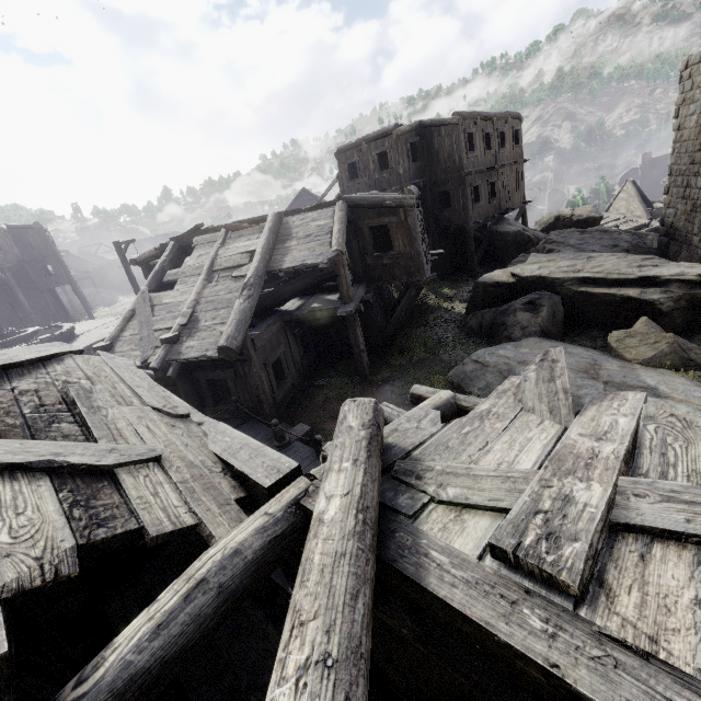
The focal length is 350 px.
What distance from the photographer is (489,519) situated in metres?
2.45

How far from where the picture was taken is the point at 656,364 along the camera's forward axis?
933 cm

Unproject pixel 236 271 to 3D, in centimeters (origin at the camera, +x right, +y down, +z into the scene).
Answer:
(-366, -254, 1120)

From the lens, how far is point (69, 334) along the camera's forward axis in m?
20.7

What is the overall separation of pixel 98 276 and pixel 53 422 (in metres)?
61.1

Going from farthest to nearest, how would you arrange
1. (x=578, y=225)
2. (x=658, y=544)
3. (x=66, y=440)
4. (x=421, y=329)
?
1. (x=578, y=225)
2. (x=421, y=329)
3. (x=66, y=440)
4. (x=658, y=544)

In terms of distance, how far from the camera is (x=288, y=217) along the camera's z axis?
488 inches

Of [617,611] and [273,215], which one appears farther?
[273,215]

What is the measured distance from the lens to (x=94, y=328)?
75.3ft

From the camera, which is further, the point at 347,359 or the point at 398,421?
the point at 347,359

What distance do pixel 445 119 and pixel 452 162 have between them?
215cm

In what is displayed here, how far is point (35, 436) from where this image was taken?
3.22 metres

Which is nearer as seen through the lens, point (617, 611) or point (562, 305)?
point (617, 611)

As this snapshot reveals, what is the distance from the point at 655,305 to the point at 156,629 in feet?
44.3

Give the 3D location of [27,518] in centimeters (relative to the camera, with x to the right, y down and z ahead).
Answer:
(-216, 113, 235)

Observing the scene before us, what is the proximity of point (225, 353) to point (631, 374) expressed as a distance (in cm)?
1005

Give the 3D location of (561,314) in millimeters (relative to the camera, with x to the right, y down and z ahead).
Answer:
(7167, -1210, 11914)

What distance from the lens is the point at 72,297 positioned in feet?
158

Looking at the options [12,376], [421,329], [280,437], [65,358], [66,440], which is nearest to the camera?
[66,440]

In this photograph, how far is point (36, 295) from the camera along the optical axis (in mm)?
31766

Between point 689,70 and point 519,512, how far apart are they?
64.0ft

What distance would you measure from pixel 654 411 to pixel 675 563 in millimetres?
2080

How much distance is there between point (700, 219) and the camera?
42.8ft
